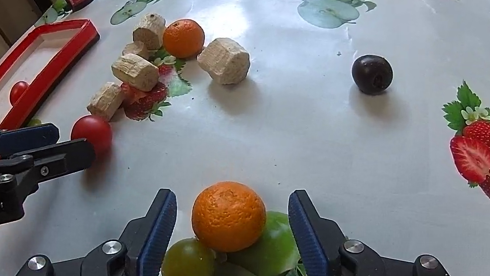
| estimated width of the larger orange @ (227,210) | 3.3 cm |
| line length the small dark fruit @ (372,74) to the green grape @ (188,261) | 15.0 cm |
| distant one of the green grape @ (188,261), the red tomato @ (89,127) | The red tomato |
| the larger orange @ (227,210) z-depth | 11.0 cm |
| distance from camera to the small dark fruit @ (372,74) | 15.2 cm |
